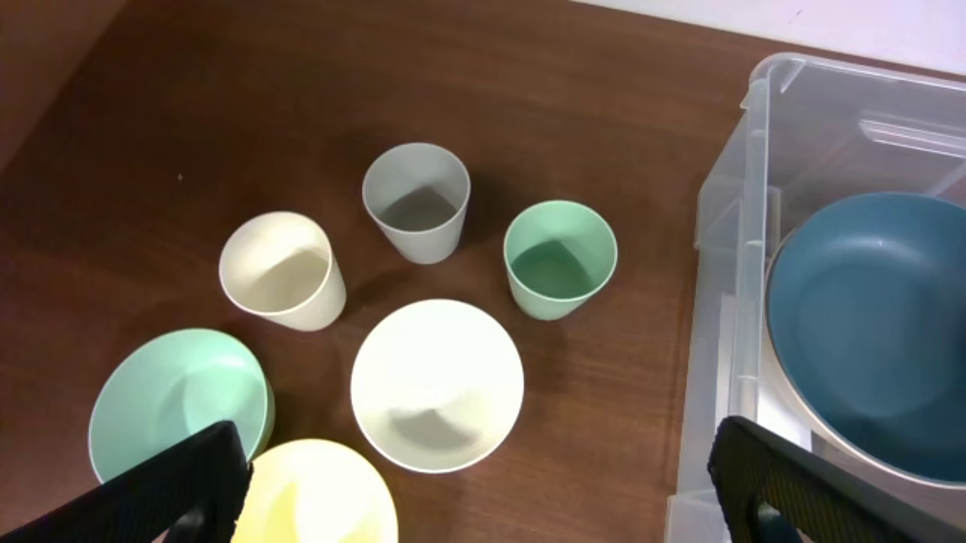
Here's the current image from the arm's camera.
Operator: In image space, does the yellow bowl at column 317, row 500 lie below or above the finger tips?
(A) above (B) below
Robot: (B) below
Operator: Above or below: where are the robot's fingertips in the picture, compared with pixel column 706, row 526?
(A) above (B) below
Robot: (A) above
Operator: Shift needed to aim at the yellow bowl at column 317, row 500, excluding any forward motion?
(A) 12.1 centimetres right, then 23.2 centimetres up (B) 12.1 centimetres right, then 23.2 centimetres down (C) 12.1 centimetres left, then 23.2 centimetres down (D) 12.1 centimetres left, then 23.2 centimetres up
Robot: (C) 12.1 centimetres left, then 23.2 centimetres down
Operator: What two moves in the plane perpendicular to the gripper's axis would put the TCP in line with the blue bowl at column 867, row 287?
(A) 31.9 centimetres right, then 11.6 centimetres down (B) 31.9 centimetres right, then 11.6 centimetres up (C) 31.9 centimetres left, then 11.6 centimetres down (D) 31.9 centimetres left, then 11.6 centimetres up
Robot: (A) 31.9 centimetres right, then 11.6 centimetres down
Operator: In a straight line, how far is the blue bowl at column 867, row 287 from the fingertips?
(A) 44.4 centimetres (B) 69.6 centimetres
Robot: (A) 44.4 centimetres
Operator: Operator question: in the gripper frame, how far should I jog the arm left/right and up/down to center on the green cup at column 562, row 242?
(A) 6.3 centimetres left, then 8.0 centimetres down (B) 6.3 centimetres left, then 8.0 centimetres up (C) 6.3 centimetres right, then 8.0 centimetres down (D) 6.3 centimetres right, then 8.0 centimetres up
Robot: (C) 6.3 centimetres right, then 8.0 centimetres down
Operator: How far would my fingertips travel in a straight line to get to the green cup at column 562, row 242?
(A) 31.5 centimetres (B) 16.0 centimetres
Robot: (A) 31.5 centimetres
